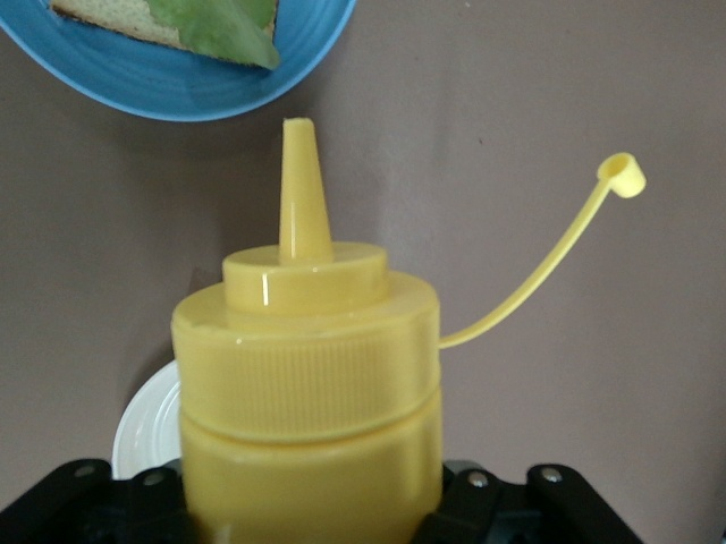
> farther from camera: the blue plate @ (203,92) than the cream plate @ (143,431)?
no
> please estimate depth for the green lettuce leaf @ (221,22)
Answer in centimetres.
20.4
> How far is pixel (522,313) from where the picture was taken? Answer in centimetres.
31.9
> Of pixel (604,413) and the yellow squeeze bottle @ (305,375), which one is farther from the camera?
pixel (604,413)
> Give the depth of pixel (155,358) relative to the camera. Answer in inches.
11.7
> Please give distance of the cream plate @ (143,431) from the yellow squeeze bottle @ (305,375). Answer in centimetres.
26.9
